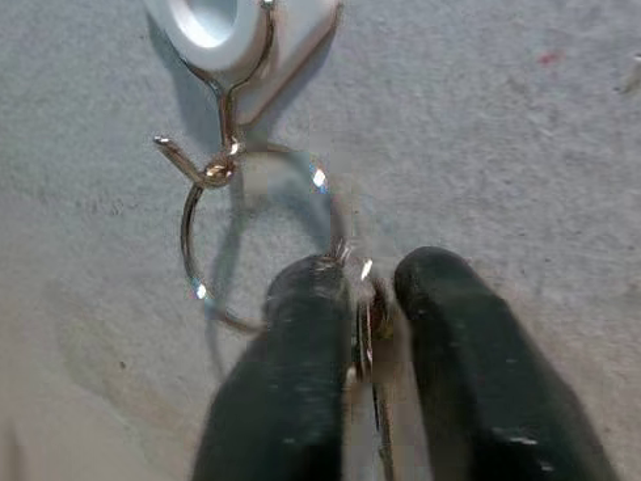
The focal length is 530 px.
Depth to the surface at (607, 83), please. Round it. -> 0.08 m
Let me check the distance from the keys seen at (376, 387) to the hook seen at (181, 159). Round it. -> 0.07 m
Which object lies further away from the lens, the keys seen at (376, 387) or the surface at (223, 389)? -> The keys seen at (376, 387)
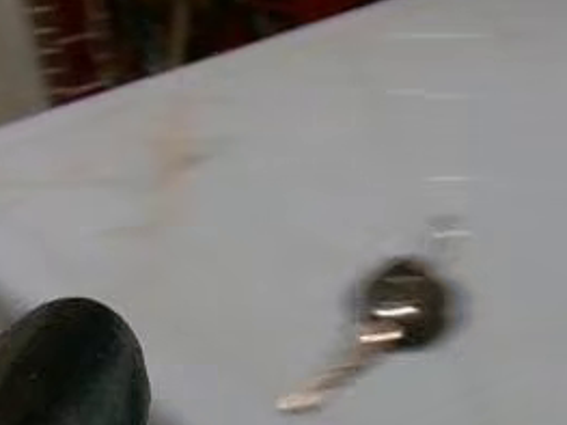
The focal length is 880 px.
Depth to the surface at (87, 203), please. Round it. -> 0.41 m
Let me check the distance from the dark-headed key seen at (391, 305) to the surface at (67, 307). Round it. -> 0.21 m
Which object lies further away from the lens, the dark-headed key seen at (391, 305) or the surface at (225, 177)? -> The surface at (225, 177)
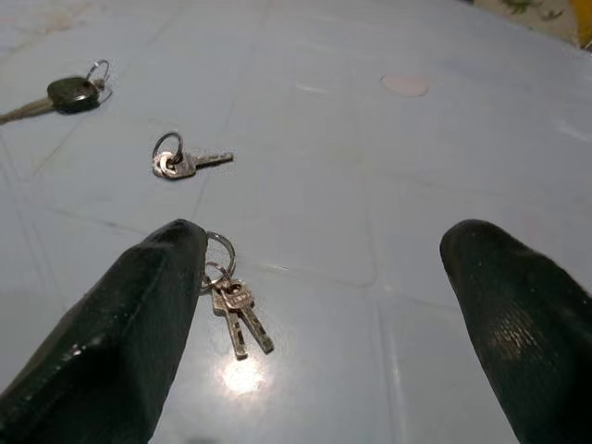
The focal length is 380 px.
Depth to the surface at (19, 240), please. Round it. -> 0.20 m
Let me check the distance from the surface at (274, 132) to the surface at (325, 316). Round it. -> 0.17 m
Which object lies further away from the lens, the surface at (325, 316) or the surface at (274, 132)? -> The surface at (274, 132)
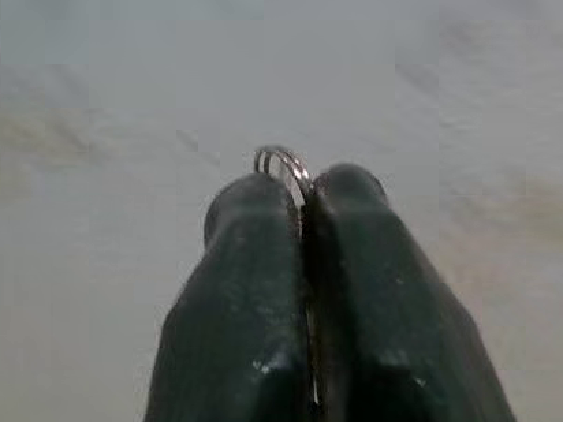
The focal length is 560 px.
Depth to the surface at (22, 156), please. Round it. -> 0.25 m
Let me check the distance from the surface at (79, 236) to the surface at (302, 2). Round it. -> 0.15 m
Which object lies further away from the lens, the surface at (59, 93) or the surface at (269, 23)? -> The surface at (59, 93)
